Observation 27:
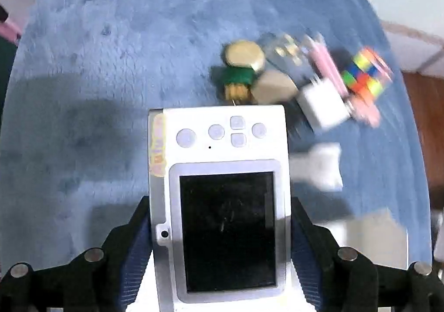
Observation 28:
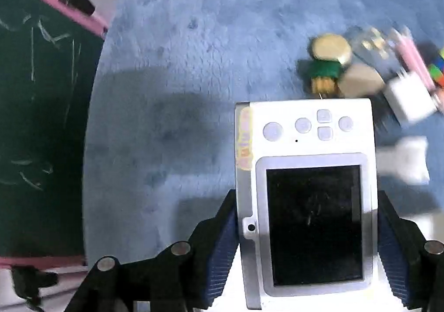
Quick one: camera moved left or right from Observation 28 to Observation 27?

Right.

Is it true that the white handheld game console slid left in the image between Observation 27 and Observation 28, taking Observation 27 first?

No.

